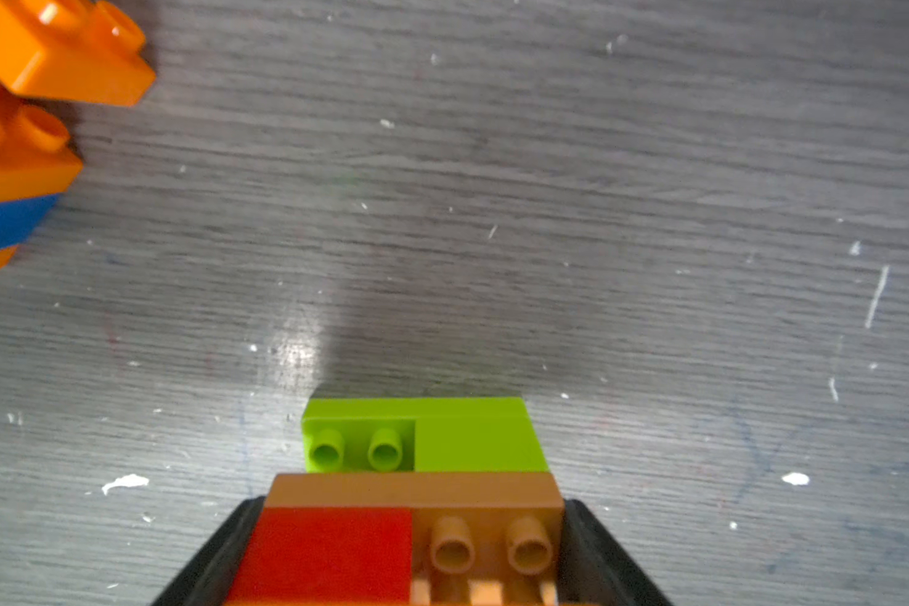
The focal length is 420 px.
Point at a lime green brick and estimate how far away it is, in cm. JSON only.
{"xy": [360, 433], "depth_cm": 10.7}
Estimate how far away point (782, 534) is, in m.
0.130
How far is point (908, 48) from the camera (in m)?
0.090
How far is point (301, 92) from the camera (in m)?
0.097
